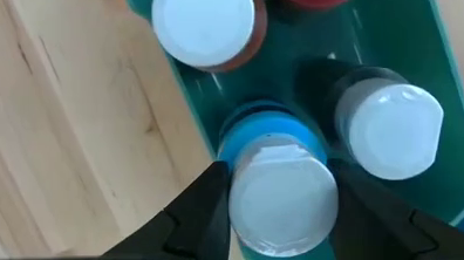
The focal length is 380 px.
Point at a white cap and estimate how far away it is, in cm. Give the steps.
Location: (203, 4)
Edge pixels: (151, 14), (254, 14)
Span in pixels = 254 - 151 = 103 px
Actual span ~ 2.7 cm
Depth = focal length * actual span / span in pixels = 380 * 2.7 / 103 = 10.0 cm
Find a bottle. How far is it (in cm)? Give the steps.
Location: (284, 189)
Edge pixels: (233, 186), (328, 170)
Span in pixels = sqrt((328 - 233)**2 + (186 - 170)**2) = 96 px
Actual span ~ 2.3 cm
Depth = focal length * actual span / span in pixels = 380 * 2.3 / 96 = 9.1 cm
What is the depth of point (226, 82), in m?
0.200
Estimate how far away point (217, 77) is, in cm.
19.8
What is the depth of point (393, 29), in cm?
17.0
